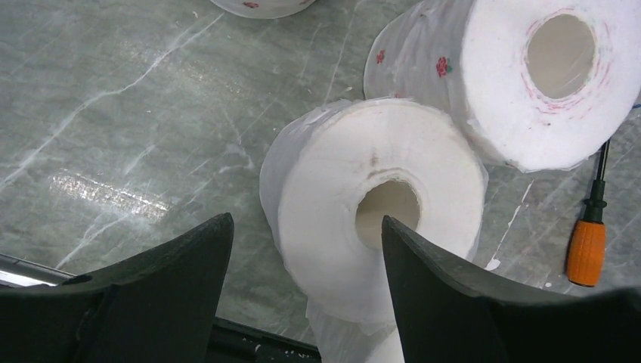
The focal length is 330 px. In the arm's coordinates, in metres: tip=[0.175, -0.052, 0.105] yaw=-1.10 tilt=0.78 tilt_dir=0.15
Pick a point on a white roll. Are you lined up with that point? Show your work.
White roll: at (370, 159)
Where the gripper would land, going straight down: (306, 221)
Gap right in the image ≈ 0.030 m
Gap up in the image ≈ 0.028 m
Image right, in the arm's axes = (cos(yaw), sin(yaw)) = (cos(-1.10), sin(-1.10)) = (0.454, -0.891)
Image up, in the arm's axes = (-sin(yaw), cos(yaw)) = (0.891, 0.454)
Move = gap right × image right + gap up × image up = 0.030 × (0.454, -0.891) + 0.028 × (0.891, 0.454) = (0.039, -0.014) m
Target = tip + move = (0.175, -0.052) + (0.039, -0.014) = (0.214, -0.066) m
Length of the move = √(0.039² + (-0.014)²) = 0.041 m
Lined up (within 0.02 m)? 0.041 ≥ 0.02, so no
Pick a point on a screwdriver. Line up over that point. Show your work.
Screwdriver: at (586, 256)
Where the gripper would land, going straight down: (306, 221)
Gap right in the image ≈ 0.302 m
Gap up in the image ≈ -0.077 m
Image right, in the arm's axes = (cos(yaw), sin(yaw)) = (cos(-1.10), sin(-1.10)) = (0.454, -0.891)
Image up, in the arm's axes = (-sin(yaw), cos(yaw)) = (0.891, 0.454)
Move = gap right × image right + gap up × image up = 0.302 × (0.454, -0.891) + (-0.077) × (0.891, 0.454) = (0.069, -0.304) m
Target = tip + move = (0.175, -0.052) + (0.069, -0.304) = (0.244, -0.356) m
Length of the move = √(0.069² + (-0.304)²) = 0.312 m
Already lined up (within 0.02 m)? 0.312 ≥ 0.02, so no
